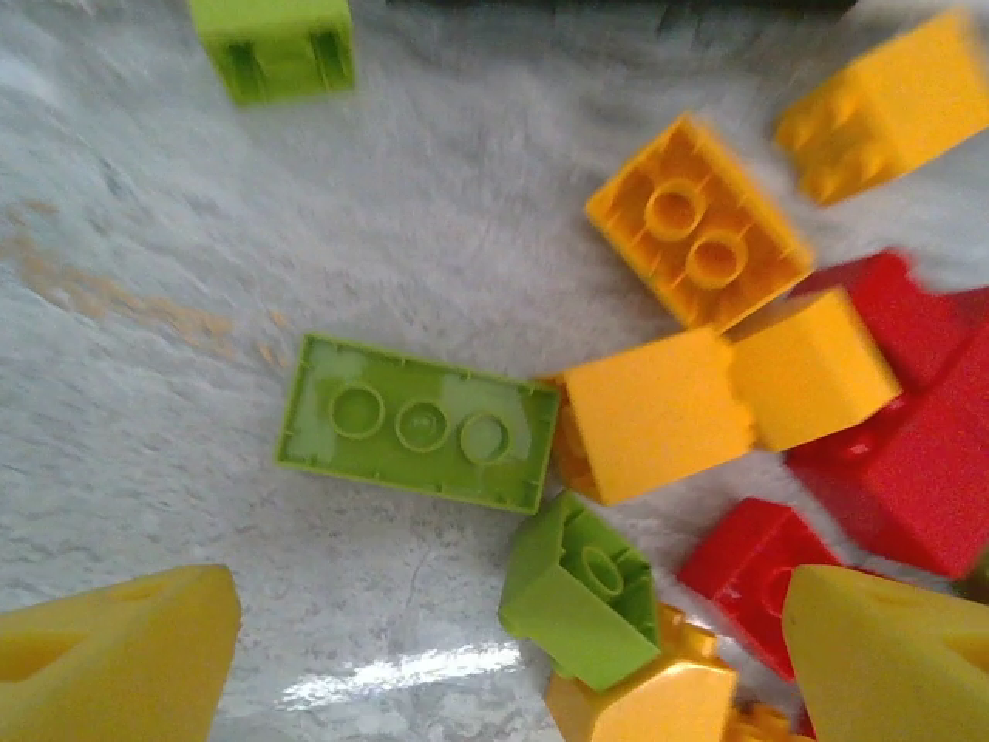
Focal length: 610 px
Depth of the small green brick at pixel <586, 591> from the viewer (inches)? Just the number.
5.1
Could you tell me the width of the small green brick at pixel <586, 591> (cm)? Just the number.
4.3
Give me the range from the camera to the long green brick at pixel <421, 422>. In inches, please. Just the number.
5.9
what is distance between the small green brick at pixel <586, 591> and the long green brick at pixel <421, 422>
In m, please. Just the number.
0.055
